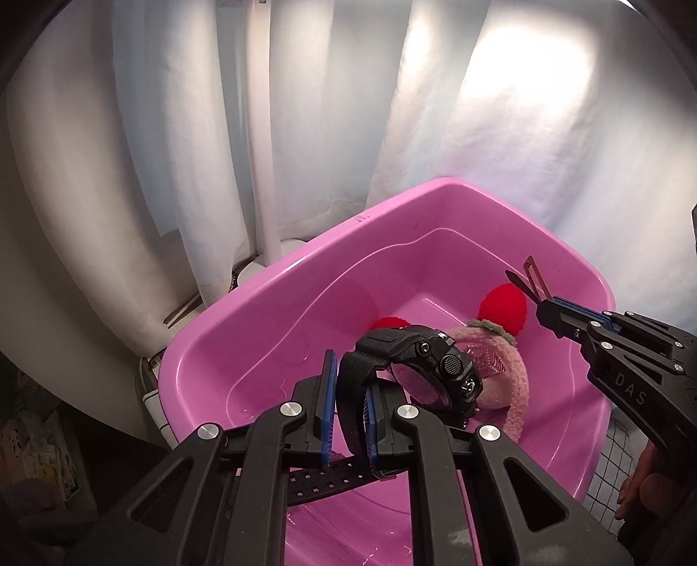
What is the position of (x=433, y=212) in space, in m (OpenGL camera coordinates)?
(0.099, 0.090, -0.281)

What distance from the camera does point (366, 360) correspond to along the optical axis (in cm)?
10.0

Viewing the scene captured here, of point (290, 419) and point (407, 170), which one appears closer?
point (290, 419)

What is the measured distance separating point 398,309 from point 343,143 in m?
0.250

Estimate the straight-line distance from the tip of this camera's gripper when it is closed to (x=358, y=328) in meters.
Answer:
0.175

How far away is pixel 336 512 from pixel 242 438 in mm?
230

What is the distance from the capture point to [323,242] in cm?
18.6

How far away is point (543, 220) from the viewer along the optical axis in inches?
9.56

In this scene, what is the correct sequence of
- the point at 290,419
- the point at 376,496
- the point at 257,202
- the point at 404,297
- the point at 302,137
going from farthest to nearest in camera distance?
the point at 404,297 → the point at 257,202 → the point at 302,137 → the point at 376,496 → the point at 290,419

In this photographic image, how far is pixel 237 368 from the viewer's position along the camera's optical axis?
17.2cm

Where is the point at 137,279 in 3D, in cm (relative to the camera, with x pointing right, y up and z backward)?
(-27.4, 1.6, -27.2)

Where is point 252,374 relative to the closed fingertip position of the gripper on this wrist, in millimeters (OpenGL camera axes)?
(-72, -29, -59)

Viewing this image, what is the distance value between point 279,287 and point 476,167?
0.827 feet

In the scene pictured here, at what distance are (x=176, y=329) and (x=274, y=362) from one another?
0.230 metres

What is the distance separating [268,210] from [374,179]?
0.144m

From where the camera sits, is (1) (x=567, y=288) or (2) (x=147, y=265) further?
(2) (x=147, y=265)

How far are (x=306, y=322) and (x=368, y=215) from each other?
0.332 ft

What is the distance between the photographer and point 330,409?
0.266ft

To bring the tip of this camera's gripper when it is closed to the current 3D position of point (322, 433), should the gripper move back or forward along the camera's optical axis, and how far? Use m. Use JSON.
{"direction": "back", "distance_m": 0.060}

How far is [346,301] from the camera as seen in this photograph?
24.9cm

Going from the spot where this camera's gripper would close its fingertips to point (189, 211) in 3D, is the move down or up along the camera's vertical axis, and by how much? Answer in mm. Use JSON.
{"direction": "up", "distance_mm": 113}

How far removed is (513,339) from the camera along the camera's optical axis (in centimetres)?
22.5

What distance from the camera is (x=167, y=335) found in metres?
0.313

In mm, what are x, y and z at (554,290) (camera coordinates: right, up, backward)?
(247, 2, -244)

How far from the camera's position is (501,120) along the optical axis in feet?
0.633

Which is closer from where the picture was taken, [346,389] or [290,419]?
[290,419]

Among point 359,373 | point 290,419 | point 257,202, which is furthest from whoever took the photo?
point 257,202
